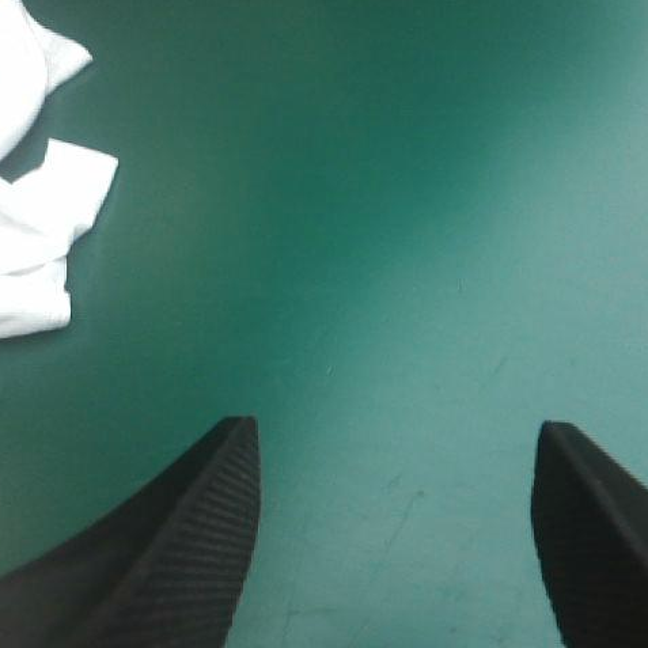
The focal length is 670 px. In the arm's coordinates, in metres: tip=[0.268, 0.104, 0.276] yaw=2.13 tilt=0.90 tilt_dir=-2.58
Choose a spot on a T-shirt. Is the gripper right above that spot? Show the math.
T-shirt: pixel (18, 227)
Where the gripper would land: (384, 600)
Offset right in the image: about -0.204 m
Offset up in the image: about 0.181 m
Image right, in the arm's axes = (cos(yaw), sin(yaw)) = (cos(2.13), sin(2.13)) = (-0.531, 0.848)
Image up, in the arm's axes = (-sin(yaw), cos(yaw)) = (-0.848, -0.531)
Move = offset right * image right + offset up * image up = -0.204 * (-0.531, 0.848) + 0.181 * (-0.848, -0.531) = (-0.045, -0.269) m
Target = tip + move = (0.268, 0.104) + (-0.045, -0.269) = (0.223, -0.165) m
Length of the move = sqrt((-0.045)^2 + (-0.269)^2) = 0.273 m
Lined up (within 0.02 m)? 0.273 >= 0.02, so no
